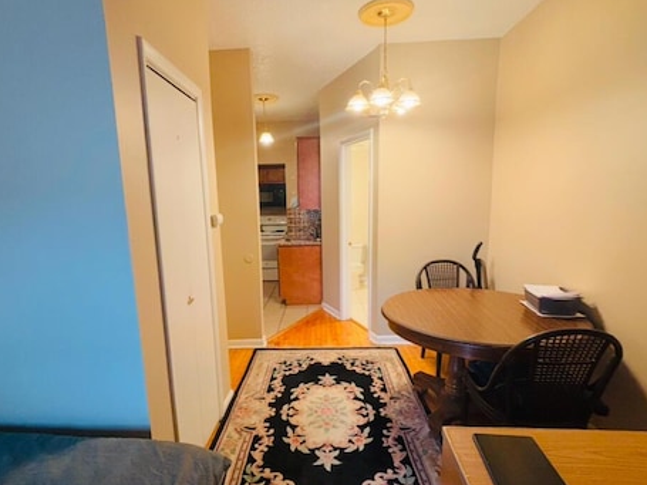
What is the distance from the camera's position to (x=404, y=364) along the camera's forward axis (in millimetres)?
3048

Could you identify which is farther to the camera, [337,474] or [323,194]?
[323,194]

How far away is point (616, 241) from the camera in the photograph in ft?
6.23

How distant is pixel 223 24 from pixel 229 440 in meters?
2.89

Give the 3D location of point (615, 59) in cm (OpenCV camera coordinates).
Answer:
(148, -93, 196)

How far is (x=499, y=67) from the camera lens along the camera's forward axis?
3.21m

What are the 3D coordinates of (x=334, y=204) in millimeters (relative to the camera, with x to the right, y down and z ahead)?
(118, -432, 4241)

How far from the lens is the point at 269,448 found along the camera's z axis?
1.97 meters

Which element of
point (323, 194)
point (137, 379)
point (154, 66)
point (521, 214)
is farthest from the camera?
point (323, 194)

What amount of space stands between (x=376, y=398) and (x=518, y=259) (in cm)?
155

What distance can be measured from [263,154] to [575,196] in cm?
495

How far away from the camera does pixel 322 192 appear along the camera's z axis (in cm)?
446

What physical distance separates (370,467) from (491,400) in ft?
2.37

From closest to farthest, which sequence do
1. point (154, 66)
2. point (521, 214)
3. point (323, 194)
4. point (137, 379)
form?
point (137, 379), point (154, 66), point (521, 214), point (323, 194)

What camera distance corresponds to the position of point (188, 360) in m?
1.75

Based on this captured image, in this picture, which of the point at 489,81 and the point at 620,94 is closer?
the point at 620,94

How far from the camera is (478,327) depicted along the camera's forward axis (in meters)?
1.89

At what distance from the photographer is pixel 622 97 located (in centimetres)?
191

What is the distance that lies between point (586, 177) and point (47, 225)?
2.64 meters

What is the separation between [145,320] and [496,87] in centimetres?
332

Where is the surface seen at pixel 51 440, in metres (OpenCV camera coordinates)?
(-0.93, 0.67, 1.12)

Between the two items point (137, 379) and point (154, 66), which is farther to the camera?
point (154, 66)

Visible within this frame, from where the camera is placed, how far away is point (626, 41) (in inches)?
74.5
